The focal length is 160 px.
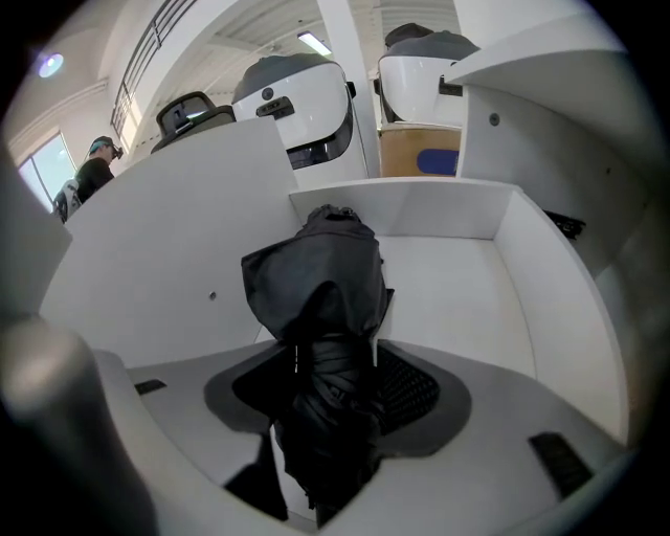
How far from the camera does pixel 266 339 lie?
0.524 feet

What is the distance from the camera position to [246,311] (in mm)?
153

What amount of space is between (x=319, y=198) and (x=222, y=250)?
13.5 cm

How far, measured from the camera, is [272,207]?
0.185m

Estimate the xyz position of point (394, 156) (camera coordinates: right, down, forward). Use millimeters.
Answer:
(154, -292, 358)

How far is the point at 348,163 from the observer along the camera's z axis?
0.625 meters

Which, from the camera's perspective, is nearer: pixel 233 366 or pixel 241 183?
pixel 233 366

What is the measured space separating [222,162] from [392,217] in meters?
0.202

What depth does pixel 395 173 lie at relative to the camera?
392 millimetres

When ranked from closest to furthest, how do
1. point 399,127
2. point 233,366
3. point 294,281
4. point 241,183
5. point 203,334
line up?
point 233,366 < point 294,281 < point 203,334 < point 241,183 < point 399,127

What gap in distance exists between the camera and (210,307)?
11.6 cm

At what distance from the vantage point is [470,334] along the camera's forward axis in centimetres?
11.0

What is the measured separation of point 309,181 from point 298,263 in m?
0.690

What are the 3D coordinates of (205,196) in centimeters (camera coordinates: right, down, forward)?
(-11.3, -6.0, 10.7)

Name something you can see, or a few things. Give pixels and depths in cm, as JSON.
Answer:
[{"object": "folded black umbrella", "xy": [314, 283], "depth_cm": 8.6}]

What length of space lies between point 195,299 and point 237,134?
169 millimetres

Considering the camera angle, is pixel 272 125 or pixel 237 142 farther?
pixel 272 125

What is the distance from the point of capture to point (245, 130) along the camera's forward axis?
5.10 inches
